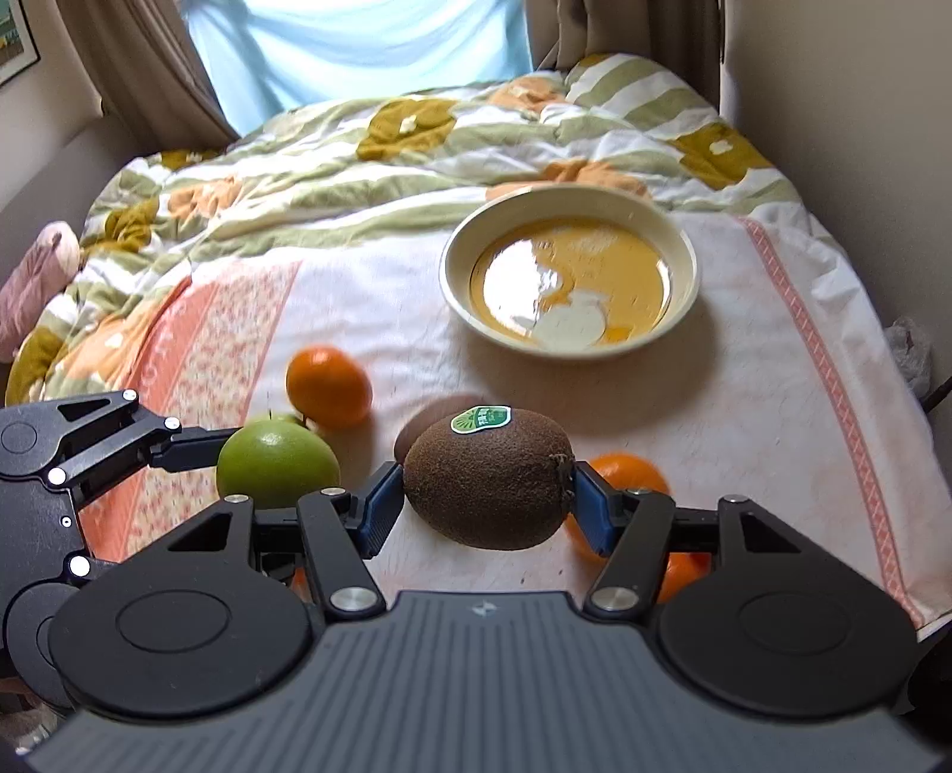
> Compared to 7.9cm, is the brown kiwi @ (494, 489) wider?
Nope.
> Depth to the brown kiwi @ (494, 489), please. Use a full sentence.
The brown kiwi @ (494, 489) sits 11.9cm from the camera.
